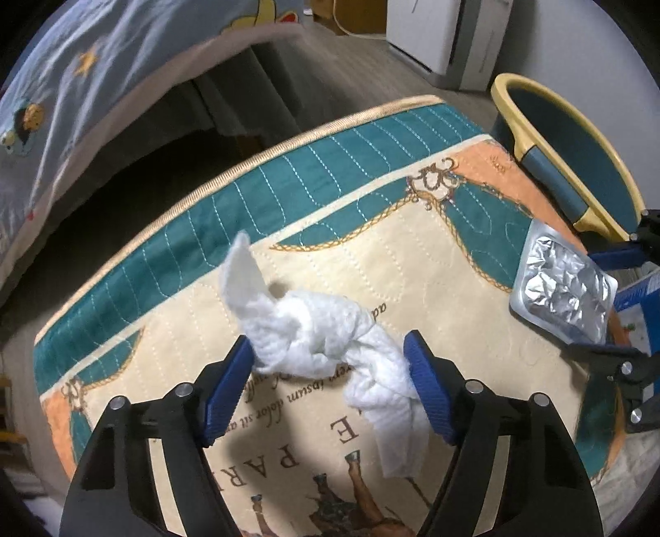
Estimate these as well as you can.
(1) Depth reading at the point at [335, 174]?
Solution: 15.5 centimeters
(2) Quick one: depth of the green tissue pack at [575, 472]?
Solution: not in view
(3) Point to the crumpled white tissue, then give the depth in cm.
Solution: [322, 338], 10.3 centimeters
(4) Please determine whether the point at [147, 183] is closer to the camera than the point at [384, 83]. Reply YES or NO.
Solution: YES
